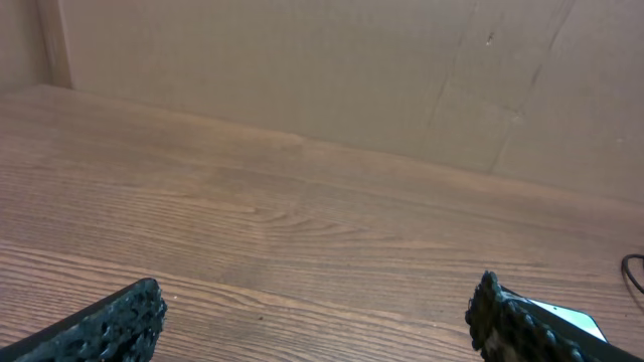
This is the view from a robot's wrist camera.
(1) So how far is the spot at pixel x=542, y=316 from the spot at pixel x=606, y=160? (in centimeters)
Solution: 72.5cm.
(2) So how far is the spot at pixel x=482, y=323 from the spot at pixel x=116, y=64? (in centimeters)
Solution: 70.2cm.
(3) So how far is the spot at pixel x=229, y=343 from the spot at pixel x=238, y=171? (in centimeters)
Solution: 26.4cm.
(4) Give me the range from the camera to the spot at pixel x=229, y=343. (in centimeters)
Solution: 25.0cm.
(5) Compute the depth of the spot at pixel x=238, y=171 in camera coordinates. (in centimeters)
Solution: 46.9cm.
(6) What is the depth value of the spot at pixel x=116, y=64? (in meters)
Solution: 0.592m.
